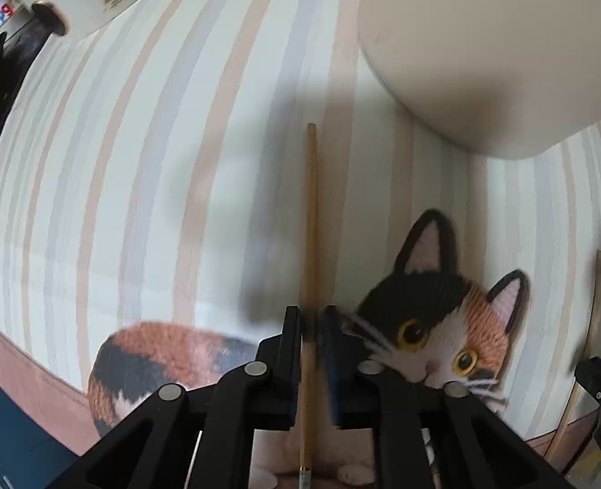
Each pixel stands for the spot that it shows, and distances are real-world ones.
Question: distance the spot at pixel (374,144) and the spot at pixel (207,216)
Answer: 9.1 cm.

Question: Range to the spot at pixel (201,371)?
Answer: 12.7 cm.

Question: What distance separates the spot at pixel (518,249) from the camera?
Answer: 12.5 cm.

